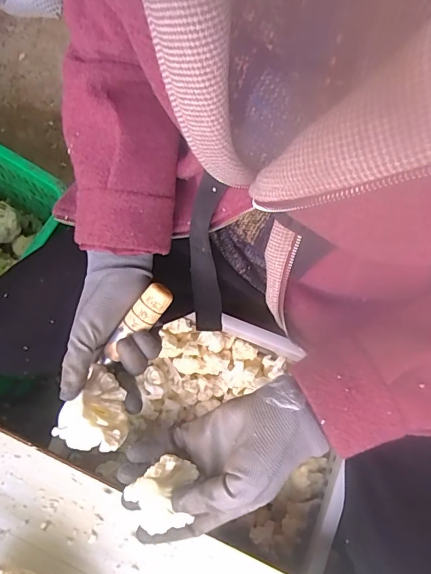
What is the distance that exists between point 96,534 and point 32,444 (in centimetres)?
11.6

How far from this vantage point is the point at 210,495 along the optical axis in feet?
0.974

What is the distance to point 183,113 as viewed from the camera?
23.7 cm

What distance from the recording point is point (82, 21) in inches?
13.84

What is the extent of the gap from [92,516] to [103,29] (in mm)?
441

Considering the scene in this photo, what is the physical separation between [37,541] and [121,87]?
43.8 cm

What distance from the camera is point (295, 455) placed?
0.965ft

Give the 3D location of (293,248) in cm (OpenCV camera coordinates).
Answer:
(6.3, -3.1, 34.4)

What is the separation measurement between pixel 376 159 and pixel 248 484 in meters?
0.225

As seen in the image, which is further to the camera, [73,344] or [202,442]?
[73,344]

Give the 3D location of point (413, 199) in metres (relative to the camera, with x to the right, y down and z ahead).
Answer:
(0.090, -0.040, 0.193)

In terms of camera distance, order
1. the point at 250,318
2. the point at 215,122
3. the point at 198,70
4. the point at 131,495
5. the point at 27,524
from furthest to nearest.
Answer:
the point at 250,318, the point at 27,524, the point at 131,495, the point at 215,122, the point at 198,70

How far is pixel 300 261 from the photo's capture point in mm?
350

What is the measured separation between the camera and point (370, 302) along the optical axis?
352 millimetres

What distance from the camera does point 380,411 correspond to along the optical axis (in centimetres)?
29.1

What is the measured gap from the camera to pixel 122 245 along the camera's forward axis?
1.297 feet

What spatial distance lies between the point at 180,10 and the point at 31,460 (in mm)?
438

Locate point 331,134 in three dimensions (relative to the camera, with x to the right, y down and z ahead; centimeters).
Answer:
(4.7, -6.2, 17.4)

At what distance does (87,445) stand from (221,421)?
14.0 cm

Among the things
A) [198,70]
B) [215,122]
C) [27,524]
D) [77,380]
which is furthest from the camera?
[27,524]

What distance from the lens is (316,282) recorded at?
355 mm

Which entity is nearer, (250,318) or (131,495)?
(131,495)

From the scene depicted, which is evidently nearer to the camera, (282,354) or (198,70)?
(198,70)
